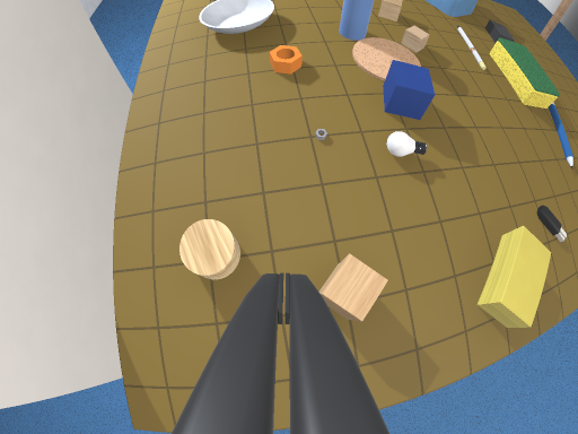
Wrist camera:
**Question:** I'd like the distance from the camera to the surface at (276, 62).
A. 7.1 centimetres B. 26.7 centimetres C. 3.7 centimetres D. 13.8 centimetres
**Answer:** B

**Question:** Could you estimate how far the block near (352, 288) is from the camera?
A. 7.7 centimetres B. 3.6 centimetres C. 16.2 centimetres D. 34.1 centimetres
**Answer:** C

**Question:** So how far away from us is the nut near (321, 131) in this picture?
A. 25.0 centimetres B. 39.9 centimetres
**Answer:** A

